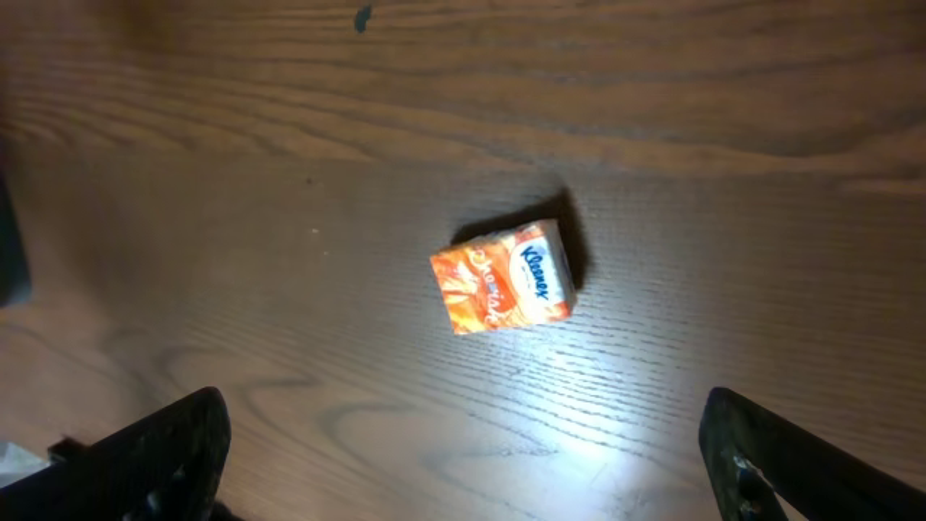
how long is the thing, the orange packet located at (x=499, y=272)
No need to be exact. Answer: 7 cm
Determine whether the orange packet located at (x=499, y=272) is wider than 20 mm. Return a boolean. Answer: True
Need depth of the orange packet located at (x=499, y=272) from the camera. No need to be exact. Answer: 25 cm
